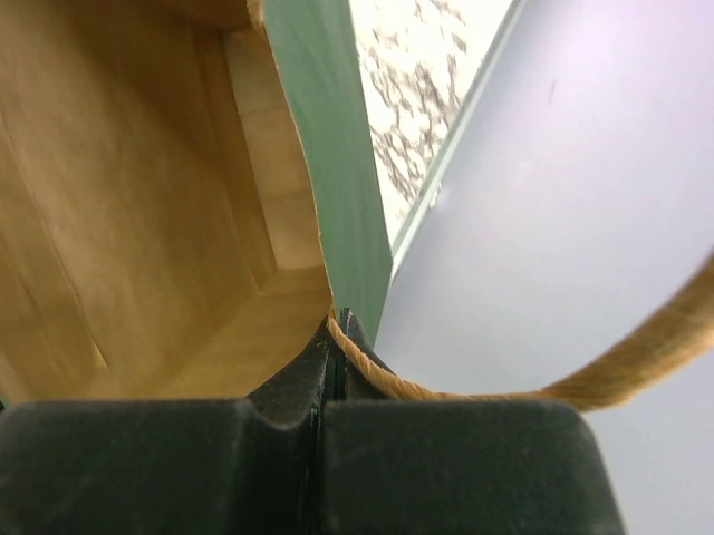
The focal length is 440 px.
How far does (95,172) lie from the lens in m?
0.21

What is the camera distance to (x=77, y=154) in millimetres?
199

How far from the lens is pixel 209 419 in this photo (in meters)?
0.03

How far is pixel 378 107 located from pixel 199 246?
282 millimetres

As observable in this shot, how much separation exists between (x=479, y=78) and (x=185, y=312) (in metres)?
0.45

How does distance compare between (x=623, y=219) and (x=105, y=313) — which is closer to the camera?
(x=105, y=313)

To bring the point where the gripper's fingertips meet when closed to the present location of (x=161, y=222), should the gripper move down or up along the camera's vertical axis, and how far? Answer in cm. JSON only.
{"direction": "up", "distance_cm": 4.6}

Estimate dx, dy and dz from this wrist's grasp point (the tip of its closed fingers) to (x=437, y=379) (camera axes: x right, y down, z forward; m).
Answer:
(0.087, 0.094, 0.305)

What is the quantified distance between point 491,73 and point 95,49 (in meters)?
0.47

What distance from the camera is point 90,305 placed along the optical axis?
200mm

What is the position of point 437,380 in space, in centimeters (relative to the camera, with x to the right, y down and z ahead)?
(8.1, 11.5, 45.3)

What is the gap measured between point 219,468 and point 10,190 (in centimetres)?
19.5

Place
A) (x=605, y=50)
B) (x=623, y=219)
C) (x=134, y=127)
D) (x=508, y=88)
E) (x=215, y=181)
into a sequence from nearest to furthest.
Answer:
1. (x=134, y=127)
2. (x=215, y=181)
3. (x=623, y=219)
4. (x=605, y=50)
5. (x=508, y=88)

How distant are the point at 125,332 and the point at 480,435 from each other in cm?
22.1

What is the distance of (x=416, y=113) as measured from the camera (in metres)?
0.49

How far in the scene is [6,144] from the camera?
17.2cm

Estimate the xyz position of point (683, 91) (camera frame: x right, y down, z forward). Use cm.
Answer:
(25.8, -14.2, 34.6)

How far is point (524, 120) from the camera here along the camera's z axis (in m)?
0.48

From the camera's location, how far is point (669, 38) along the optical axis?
38.2 centimetres

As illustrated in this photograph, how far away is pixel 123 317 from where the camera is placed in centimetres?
21.4

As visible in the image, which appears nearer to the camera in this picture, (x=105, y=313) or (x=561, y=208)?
(x=105, y=313)

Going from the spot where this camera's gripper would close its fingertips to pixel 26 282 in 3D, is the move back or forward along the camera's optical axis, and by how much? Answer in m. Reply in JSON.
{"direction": "forward", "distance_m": 0.025}

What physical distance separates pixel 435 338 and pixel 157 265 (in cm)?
30.9

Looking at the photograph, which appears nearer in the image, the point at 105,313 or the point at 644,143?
the point at 105,313

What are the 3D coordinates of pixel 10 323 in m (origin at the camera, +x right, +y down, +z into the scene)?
(-0.133, 0.021, 0.165)

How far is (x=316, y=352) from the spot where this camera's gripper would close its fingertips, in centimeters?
4.0

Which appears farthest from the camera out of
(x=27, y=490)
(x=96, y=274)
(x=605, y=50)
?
(x=605, y=50)
